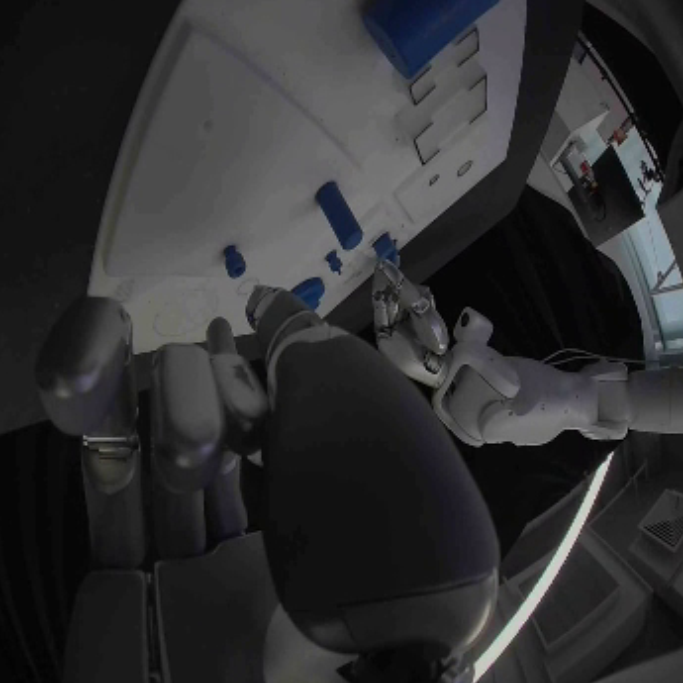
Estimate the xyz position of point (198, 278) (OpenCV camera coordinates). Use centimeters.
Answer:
(-10.8, -4.1, 18.4)

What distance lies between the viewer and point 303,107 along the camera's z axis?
0.123 meters

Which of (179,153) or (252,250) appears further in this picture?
(252,250)

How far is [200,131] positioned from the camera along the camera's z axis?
8.8cm

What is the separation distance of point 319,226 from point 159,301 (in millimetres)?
136

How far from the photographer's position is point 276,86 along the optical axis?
96mm

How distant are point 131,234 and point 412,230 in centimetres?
34.7

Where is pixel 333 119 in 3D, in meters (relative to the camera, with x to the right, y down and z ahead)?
(0.000, -0.108, 0.143)

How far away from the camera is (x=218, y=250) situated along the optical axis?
0.156 m

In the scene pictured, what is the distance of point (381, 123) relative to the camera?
16.7 centimetres

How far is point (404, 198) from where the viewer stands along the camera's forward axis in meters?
0.267

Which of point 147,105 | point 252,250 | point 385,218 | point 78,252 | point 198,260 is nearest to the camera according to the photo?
point 147,105

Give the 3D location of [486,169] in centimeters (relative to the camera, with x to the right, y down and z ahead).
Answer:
(20.3, -18.8, 31.8)

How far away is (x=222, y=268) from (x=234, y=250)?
0.019 meters

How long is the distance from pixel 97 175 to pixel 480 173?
40.3 cm

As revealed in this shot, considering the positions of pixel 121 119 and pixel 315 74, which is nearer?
pixel 121 119

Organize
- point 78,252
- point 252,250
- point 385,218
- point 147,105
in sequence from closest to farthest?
1. point 147,105
2. point 78,252
3. point 252,250
4. point 385,218

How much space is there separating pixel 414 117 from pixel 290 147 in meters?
0.094

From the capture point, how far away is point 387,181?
9.19 inches

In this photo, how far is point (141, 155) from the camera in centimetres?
7.6

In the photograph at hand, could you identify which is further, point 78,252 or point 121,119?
point 78,252

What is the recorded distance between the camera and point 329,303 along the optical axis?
0.449 metres

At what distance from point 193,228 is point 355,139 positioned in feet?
0.385
